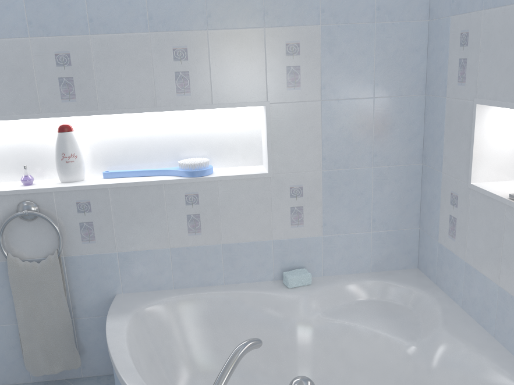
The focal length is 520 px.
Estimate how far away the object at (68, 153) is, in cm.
245.5
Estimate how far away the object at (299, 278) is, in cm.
256.4
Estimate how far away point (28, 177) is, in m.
2.421
